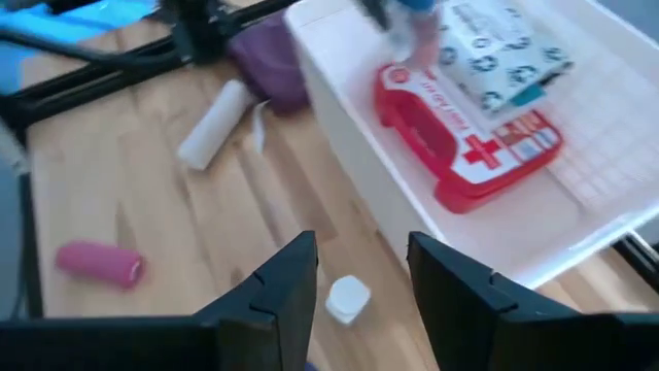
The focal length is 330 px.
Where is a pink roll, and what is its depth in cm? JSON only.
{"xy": [101, 262], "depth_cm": 44.6}
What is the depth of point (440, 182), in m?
0.447
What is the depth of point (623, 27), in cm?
33.3
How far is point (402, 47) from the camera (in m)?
0.295
